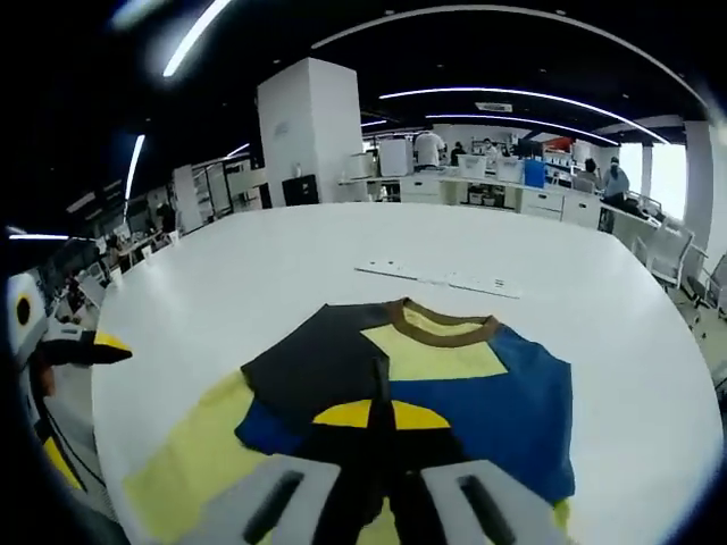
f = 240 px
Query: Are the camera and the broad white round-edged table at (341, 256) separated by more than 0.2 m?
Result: yes
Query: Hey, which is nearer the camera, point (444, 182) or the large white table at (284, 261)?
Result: the large white table at (284, 261)
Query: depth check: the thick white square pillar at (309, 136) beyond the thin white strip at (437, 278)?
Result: yes
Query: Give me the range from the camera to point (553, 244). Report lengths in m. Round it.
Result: 0.48 m
